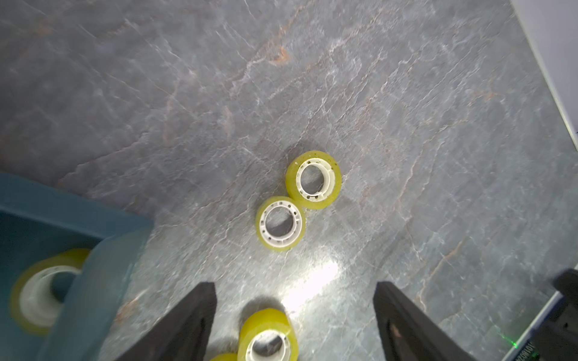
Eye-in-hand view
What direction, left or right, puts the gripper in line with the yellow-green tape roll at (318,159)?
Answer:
right
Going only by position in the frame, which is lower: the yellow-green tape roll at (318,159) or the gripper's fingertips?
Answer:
the gripper's fingertips
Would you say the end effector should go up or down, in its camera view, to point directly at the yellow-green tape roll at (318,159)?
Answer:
up
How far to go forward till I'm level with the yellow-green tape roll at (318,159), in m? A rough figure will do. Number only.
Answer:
0.10
